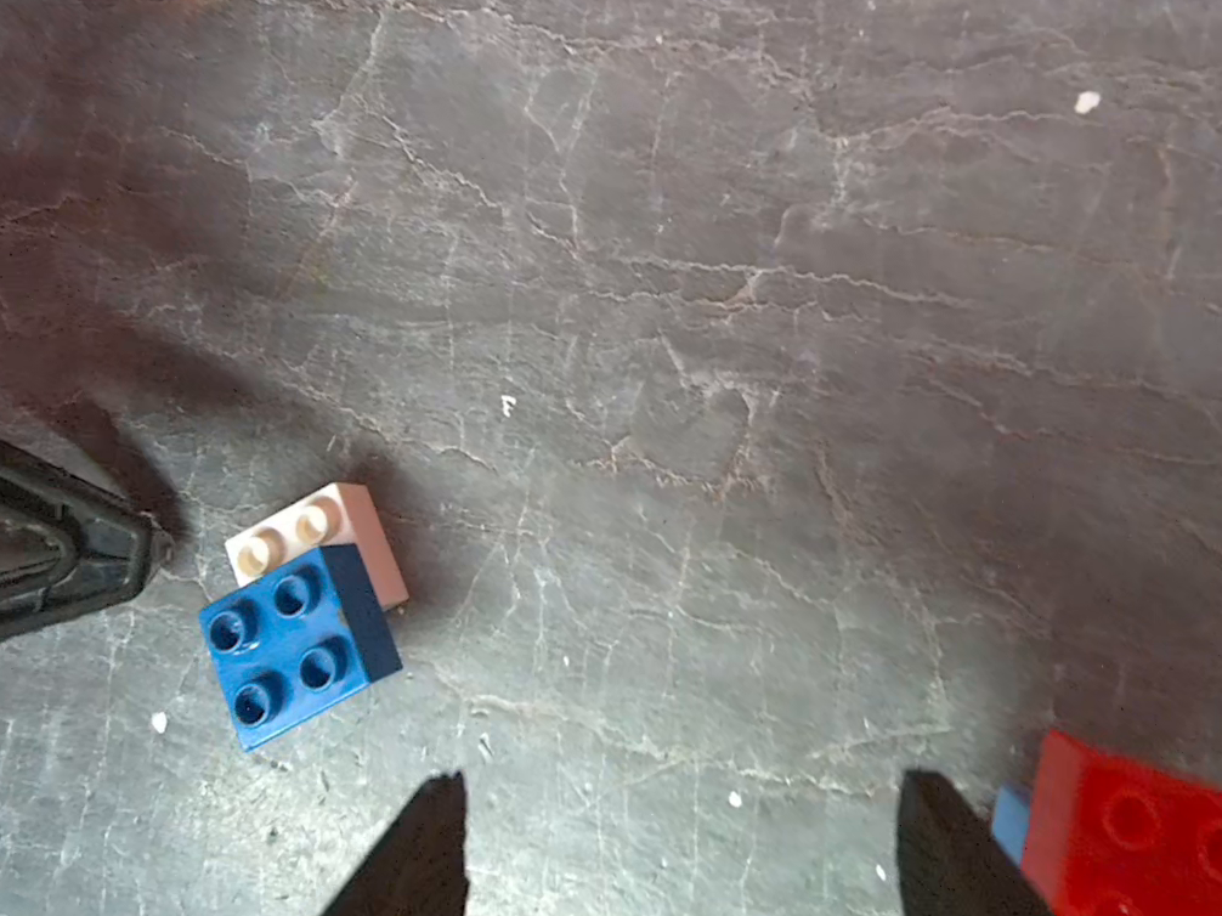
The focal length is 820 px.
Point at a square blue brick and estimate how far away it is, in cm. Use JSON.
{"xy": [300, 640], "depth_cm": 18.6}
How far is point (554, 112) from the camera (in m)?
0.246
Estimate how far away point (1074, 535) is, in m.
0.214
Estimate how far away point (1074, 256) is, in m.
0.227
